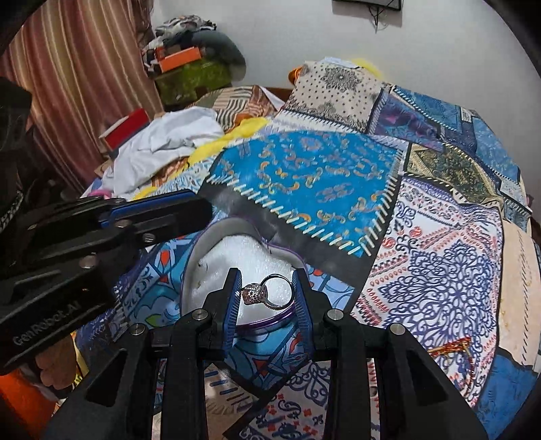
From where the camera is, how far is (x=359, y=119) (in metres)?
0.400

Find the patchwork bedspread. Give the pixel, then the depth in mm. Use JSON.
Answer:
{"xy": [304, 176], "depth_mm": 244}

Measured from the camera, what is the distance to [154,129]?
2.129 feet

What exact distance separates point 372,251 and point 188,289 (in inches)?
6.62

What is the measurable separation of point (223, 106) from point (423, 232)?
0.940 m

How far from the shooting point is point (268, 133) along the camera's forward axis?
44.9 cm

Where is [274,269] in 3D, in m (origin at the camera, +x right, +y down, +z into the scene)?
(0.009, 0.036, 0.165)

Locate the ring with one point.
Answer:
[269,292]

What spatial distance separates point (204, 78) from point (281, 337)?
1.568 meters

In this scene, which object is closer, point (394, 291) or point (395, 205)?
point (394, 291)

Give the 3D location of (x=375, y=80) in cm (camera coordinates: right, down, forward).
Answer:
(31.1, -39.7, 41.5)

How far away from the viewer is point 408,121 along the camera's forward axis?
0.400 metres

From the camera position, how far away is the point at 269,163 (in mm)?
246

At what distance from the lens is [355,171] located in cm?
23.6

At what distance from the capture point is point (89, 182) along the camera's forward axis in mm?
1143

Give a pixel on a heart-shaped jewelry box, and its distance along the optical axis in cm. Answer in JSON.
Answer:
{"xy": [237, 252], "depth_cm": 17.7}

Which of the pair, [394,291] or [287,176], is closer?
[394,291]

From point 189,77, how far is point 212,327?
1.508 metres

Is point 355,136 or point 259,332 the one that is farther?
point 355,136

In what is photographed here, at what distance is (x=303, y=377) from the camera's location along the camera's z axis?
3.95 inches
